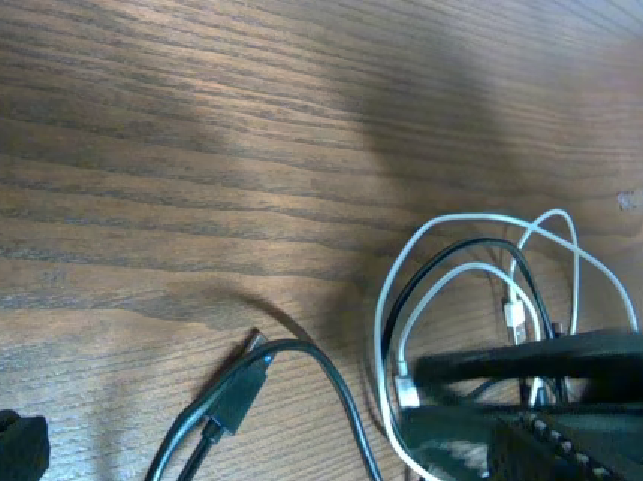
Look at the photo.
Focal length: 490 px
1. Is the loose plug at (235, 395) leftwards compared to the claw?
Yes.
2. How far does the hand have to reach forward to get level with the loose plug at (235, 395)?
0.077 metres.
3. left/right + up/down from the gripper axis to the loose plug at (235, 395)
Left: 0.013 metres, down: 0.055 metres.
